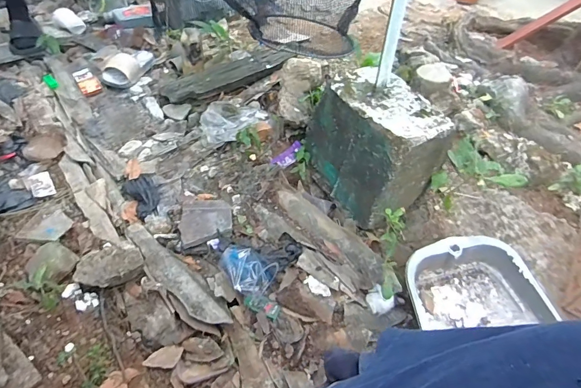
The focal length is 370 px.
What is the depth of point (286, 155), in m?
1.095
